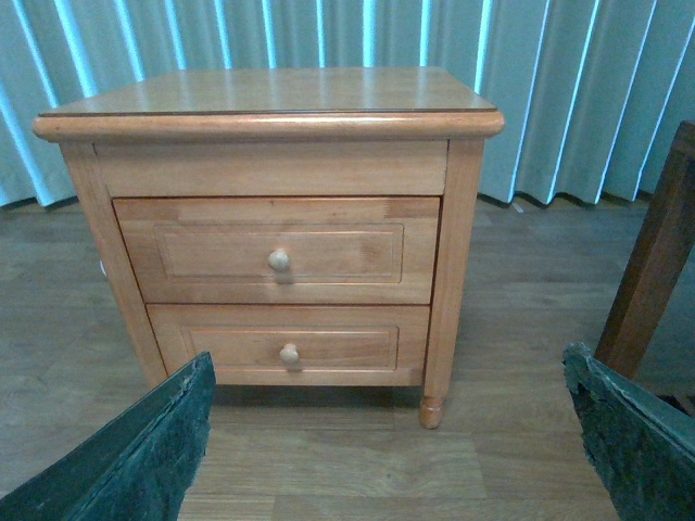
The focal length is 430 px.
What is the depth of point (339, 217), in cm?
48.2
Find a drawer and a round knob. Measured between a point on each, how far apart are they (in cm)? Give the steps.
Drawer: at (252, 250), depth ≈ 50.7 cm
Round knob: at (278, 259), depth ≈ 49.9 cm
Difference in the image plane ≈ 3.4 cm
Depth difference = 50.7 - 49.9 = 0.8 cm
Distance = √(difference in the image plane² + depth difference²) = √(3.4² + 0.8²) = 3.5 cm
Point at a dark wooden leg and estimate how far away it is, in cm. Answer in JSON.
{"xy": [667, 233], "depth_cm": 53.4}
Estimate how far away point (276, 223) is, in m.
0.488
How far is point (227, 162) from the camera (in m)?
0.453
